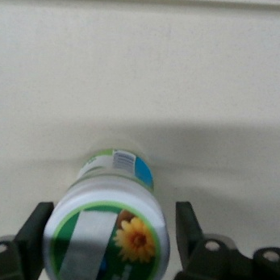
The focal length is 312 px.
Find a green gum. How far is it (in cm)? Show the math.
Position in the image: (107, 249)
Opposite edges: (48, 224), (165, 224)
Span in the image = 165 - 48 = 117 px
Physical span: about 4.8 cm
Distance from the camera = focal length * physical span / span in the image = 312 * 4.8 / 117 = 12.8 cm
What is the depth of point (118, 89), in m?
0.206
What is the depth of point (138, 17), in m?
0.201
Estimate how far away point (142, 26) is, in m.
0.202
